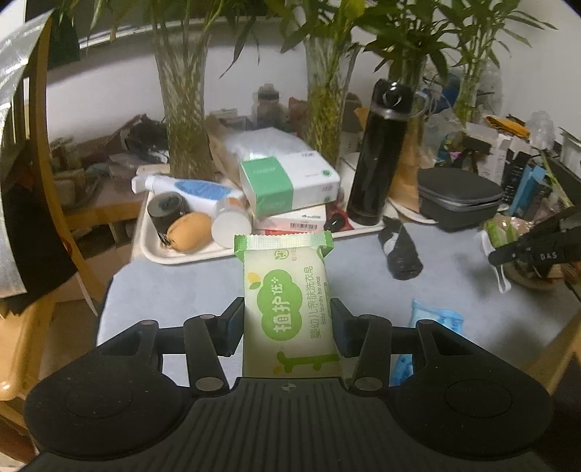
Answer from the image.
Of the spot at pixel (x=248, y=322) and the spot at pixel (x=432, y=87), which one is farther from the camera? The spot at pixel (x=432, y=87).
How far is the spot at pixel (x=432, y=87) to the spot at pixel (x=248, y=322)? About 1.203 metres.
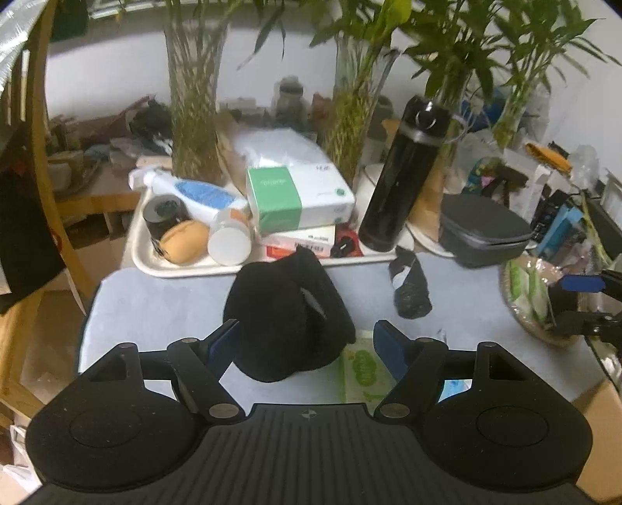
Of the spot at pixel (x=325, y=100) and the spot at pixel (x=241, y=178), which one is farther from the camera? The spot at pixel (x=325, y=100).
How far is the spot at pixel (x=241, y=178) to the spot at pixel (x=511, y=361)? About 0.395 metres.
